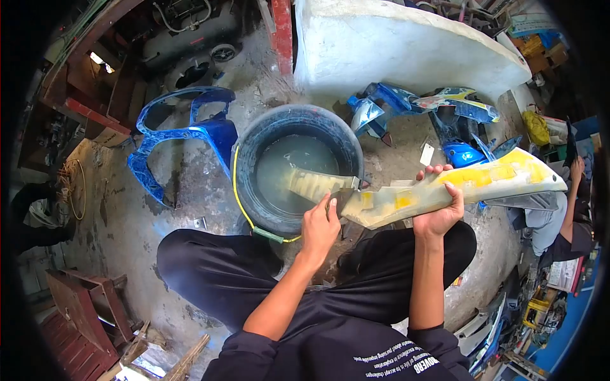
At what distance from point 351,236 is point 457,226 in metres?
0.439

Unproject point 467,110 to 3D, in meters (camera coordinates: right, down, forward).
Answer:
(0.692, -0.377, 0.573)

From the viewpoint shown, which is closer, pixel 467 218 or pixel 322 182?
pixel 322 182

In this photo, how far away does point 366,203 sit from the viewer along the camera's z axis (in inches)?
14.99

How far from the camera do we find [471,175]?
0.759ft

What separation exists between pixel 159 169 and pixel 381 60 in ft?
3.278

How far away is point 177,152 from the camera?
721 millimetres

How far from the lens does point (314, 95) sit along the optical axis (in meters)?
0.624

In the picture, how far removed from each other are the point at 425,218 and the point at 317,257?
0.700 feet

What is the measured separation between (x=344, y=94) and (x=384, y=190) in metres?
0.481

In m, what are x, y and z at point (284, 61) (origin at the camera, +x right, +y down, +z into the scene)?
(-0.086, -0.487, 0.577)

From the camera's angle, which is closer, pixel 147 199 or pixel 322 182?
pixel 322 182

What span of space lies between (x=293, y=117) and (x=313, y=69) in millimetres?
156

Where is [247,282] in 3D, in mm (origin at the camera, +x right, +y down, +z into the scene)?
(-123, 174, 355)

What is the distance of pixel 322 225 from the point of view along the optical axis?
0.376m

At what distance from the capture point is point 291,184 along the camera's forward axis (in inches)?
23.59

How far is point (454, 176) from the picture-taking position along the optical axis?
0.250 metres

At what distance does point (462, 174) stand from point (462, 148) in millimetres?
587

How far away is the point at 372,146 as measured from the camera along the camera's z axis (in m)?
0.721

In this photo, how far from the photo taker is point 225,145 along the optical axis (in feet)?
1.706
